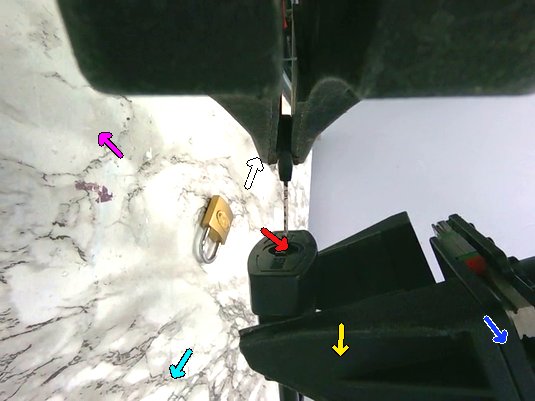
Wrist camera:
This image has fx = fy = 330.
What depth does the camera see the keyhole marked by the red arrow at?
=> It's 14.3 centimetres away.
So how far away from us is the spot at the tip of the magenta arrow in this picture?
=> Close to 18.4 centimetres.
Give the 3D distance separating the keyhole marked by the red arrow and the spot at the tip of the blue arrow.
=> 8.1 centimetres
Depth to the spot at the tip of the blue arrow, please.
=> I'd estimate 8.2 centimetres.
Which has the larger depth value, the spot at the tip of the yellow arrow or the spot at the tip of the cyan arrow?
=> The spot at the tip of the cyan arrow sits farther back.
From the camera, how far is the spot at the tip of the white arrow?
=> That's 40.5 centimetres.
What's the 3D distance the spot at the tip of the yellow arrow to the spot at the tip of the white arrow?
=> Looks like 31.4 centimetres.
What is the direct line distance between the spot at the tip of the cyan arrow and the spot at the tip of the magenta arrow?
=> Looks like 18.7 centimetres.
